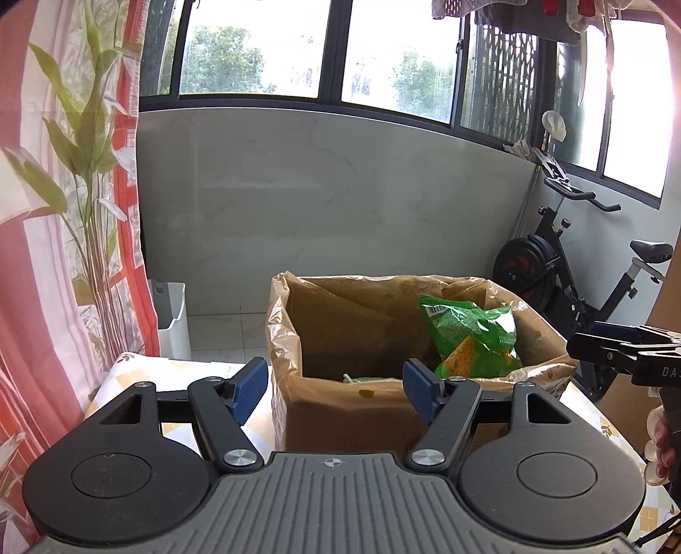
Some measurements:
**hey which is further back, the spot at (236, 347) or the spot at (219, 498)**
The spot at (236, 347)

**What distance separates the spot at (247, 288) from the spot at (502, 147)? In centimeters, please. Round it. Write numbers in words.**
One hundred sixty-nine centimetres

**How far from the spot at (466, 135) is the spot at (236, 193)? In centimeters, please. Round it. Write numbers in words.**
One hundred twenty-nine centimetres

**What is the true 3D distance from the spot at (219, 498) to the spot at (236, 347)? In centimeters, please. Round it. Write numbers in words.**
One hundred forty-four centimetres

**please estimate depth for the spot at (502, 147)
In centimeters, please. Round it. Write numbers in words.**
One hundred sixty centimetres

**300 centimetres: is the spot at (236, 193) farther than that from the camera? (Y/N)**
N

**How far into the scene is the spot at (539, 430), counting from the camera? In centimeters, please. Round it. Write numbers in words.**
Six centimetres

